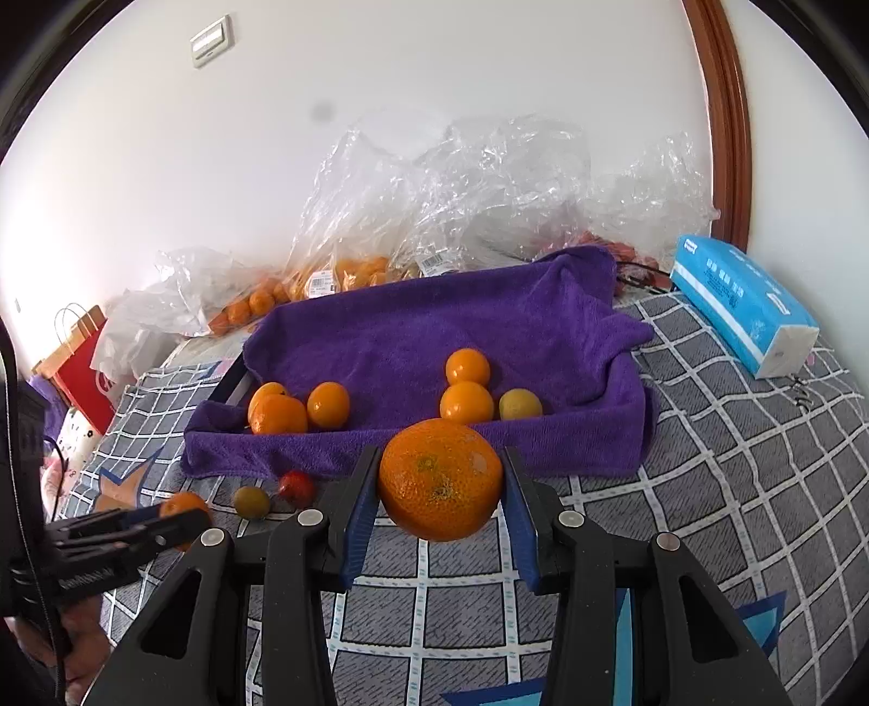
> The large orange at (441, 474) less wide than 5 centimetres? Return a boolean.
true
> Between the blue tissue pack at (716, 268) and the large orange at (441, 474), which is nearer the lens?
the large orange
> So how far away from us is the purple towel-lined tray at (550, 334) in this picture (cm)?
around 27.7 centimetres
